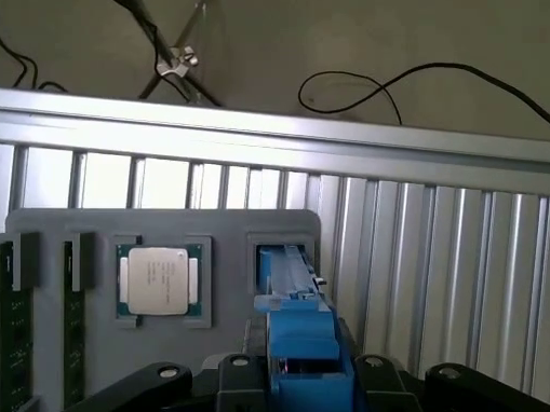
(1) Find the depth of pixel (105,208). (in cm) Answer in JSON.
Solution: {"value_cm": 27.1}
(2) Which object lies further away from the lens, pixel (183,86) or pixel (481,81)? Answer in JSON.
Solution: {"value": "pixel (481,81)"}
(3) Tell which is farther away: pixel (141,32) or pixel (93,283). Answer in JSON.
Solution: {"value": "pixel (141,32)"}
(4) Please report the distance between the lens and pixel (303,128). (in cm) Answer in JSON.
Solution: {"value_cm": 28.6}
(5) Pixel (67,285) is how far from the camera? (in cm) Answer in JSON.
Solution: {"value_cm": 25.3}
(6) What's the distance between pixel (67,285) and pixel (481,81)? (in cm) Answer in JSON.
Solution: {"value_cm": 118.8}
